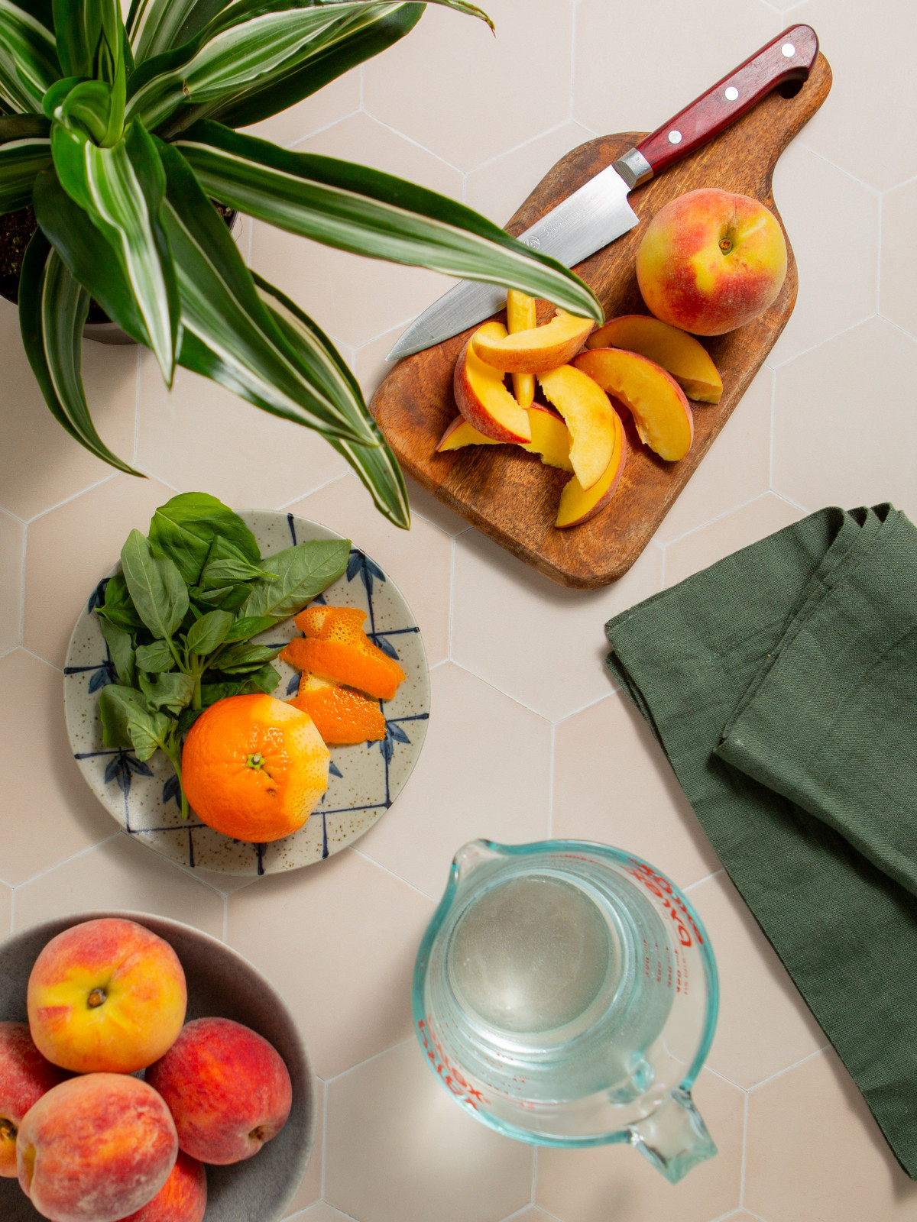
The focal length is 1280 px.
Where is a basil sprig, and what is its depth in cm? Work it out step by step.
Pixel: (197, 620)
Edges: (111, 745), (254, 537)
Size in pixels = sqrt((254 - 111)**2 + (745 - 537)**2) = 252 px
Actual size ~ 12.3 cm
Depth = focal length * actual size / size in pixels = 1280 * 12.3 / 252 = 62.5 cm
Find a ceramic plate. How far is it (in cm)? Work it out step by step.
Pixel: (348, 769)
Edges: (98, 796), (426, 661)
Size in pixels = sqrt((426 - 98)**2 + (796 - 661)**2) = 355 px
Actual size ~ 18.1 cm
Depth = focal length * actual size / size in pixels = 1280 * 18.1 / 355 = 65.3 cm
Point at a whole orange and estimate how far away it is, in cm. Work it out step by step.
Pixel: (254, 767)
Edges: (199, 718), (309, 816)
Size in pixels = sqrt((309 - 199)**2 + (816 - 718)**2) = 147 px
Actual size ~ 6.8 cm
Depth = focal length * actual size / size in pixels = 1280 * 6.8 / 147 = 59.2 cm
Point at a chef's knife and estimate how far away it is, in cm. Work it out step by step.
Pixel: (617, 183)
Edges: (389, 360), (814, 33)
Size in pixels = sqrt((814 - 389)**2 + (360 - 33)**2) = 536 px
Actual size ~ 28.5 cm
Depth = focal length * actual size / size in pixels = 1280 * 28.5 / 536 = 68.1 cm
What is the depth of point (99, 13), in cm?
47.7
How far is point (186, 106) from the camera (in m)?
0.505
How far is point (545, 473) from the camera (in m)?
0.679
